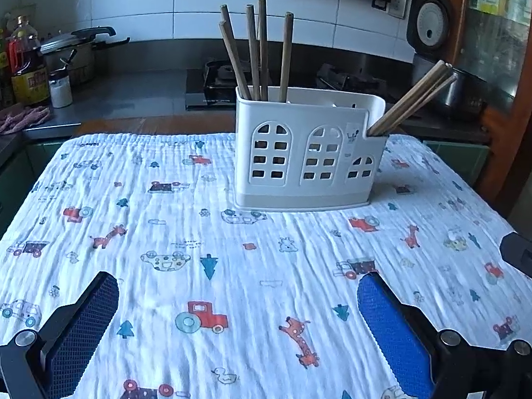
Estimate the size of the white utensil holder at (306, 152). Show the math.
Physical size ≈ 15.8 cm
Opposite edges: (310, 210), (311, 89)
Size in the image = √((311 − 310)² + (210 − 89)²) = 121 px
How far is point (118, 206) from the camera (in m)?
0.373
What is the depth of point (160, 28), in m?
1.001
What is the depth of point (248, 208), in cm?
38.4
